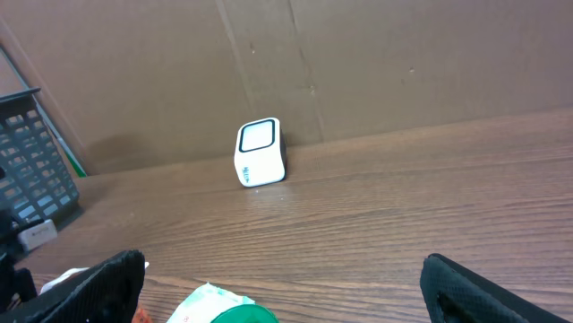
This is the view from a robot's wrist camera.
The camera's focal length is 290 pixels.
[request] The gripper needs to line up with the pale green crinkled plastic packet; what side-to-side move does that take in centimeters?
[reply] Estimate: 7.6 cm left.
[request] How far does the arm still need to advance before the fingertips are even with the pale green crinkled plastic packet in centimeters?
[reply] Estimated 13.5 cm.
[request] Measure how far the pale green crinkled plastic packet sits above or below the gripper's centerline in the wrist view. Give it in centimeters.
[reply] Moving 18.0 cm down aligns it.
